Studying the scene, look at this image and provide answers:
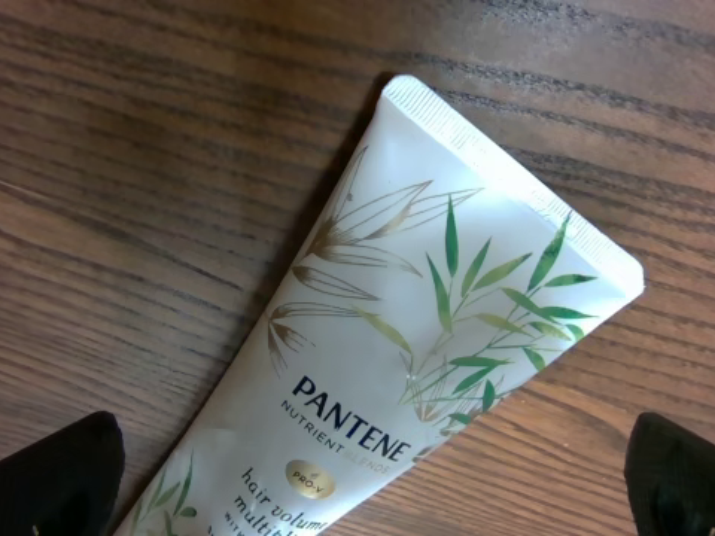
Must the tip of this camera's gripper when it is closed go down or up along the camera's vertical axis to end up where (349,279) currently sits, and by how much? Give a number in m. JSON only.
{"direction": "up", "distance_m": 0.031}

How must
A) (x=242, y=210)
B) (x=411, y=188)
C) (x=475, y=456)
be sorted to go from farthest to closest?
(x=475, y=456) > (x=242, y=210) > (x=411, y=188)

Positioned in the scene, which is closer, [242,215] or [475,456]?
[242,215]

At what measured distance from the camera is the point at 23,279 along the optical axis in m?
0.14

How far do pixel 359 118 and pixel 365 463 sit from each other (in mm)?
82

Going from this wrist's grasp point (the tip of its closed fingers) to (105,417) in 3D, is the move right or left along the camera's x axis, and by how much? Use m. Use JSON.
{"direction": "left", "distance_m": 0.049}

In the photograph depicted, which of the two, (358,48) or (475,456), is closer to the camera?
(358,48)

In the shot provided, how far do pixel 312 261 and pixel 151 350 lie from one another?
0.07 metres

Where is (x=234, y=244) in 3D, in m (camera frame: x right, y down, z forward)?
(-0.033, -0.006, 0.130)

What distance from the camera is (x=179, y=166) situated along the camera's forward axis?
12.1 cm

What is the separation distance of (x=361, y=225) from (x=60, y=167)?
0.08m

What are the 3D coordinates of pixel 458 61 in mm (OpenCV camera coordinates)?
(23, -47, 109)

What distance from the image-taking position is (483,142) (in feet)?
0.35

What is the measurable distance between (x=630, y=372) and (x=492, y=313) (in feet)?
0.22

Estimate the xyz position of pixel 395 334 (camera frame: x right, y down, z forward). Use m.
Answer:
(0.009, 0.015, 0.108)

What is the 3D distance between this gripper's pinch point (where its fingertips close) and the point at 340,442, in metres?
0.02

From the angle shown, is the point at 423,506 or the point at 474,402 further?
the point at 423,506

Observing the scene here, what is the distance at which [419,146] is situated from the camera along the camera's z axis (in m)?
0.10

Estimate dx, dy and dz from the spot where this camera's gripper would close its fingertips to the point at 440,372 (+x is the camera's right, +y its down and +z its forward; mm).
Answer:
(18, -10, 15)

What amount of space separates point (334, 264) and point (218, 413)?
0.06m

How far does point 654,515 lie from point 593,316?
4.7cm

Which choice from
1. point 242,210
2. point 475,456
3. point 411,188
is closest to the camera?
point 411,188

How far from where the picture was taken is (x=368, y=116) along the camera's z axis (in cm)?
11.4

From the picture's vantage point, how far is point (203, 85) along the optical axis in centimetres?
11.2

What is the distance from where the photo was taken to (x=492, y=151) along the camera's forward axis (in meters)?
0.11

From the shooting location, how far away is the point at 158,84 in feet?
0.37

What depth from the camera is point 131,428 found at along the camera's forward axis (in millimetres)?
160
